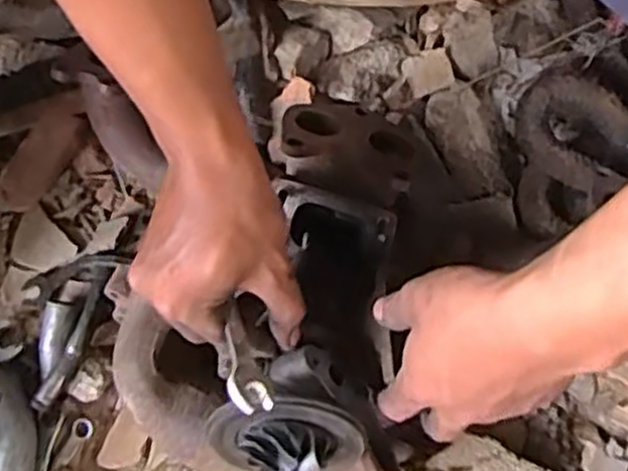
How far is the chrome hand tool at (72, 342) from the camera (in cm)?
58.9
